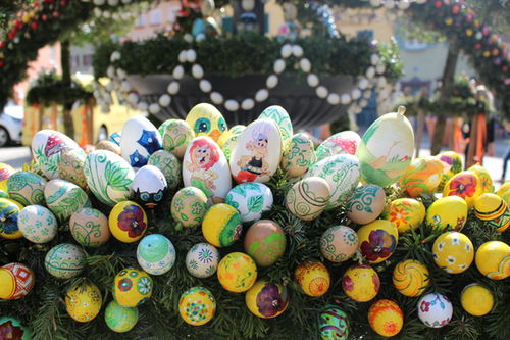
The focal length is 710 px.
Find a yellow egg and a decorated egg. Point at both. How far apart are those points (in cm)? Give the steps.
Yellow egg: at (377, 240), depth ≈ 77.4 cm
Decorated egg: at (386, 149), depth ≈ 82.4 cm
Offset across the image ≈ 10.2 cm
Depth offset = 82.4 − 77.4 = 5.0 cm
Straight-line distance = √(offset across the image² + depth offset²) = √(10.2² + 5.0²) = 11.4 cm
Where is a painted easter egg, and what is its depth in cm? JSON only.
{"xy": [257, 152], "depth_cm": 80.9}
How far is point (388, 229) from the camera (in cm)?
77.9
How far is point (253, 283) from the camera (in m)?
0.765
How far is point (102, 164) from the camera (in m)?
0.798
